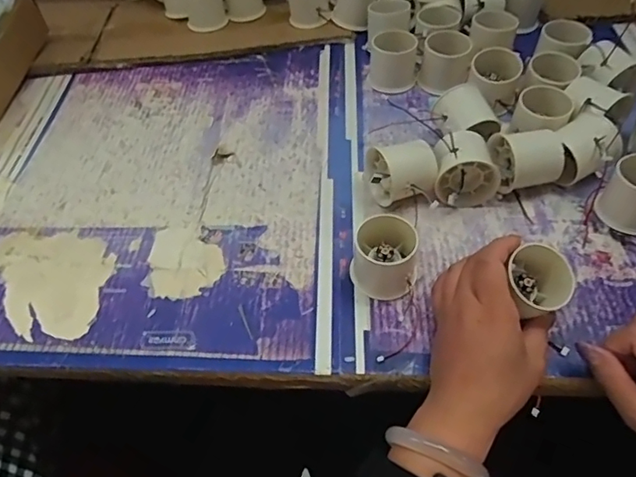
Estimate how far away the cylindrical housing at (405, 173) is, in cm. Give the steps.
Edge pixels: (363, 172), (438, 172)
Actual span ≈ 7.1 cm
Apparent span = 438 − 363 = 75 px
Focal length ≈ 520 px
Depth = focal length × actual span / apparent span = 520 × 7.1 / 75 = 49.2 cm
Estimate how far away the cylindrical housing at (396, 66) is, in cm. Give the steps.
Edge pixels: (393, 29), (393, 94)
Actual span ≈ 7.5 cm
Apparent span = 94 − 29 = 65 px
Depth = focal length × actual span / apparent span = 520 × 7.5 / 65 = 60.0 cm
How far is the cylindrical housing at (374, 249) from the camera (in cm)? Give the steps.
Edge pixels: (385, 213), (385, 301)
Actual span ≈ 7.4 cm
Apparent span = 301 − 213 = 88 px
Depth = focal length × actual span / apparent span = 520 × 7.4 / 88 = 43.7 cm
